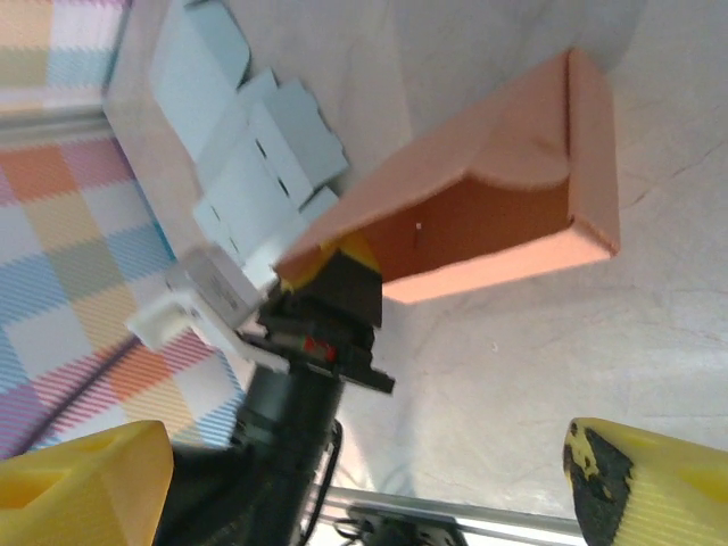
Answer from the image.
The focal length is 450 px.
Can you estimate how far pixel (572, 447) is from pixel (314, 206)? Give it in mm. Close to 369 millimeters.
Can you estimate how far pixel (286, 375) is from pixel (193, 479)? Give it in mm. Close to 76 millimeters.
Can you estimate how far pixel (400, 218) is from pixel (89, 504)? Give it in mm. Close to 282 millimeters.
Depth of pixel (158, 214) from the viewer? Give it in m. The depth is 0.742 meters.
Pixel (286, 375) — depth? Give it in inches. It's roughly 9.8 inches from the lens.
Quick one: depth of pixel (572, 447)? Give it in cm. Roughly 9.0 centimeters from the viewpoint.
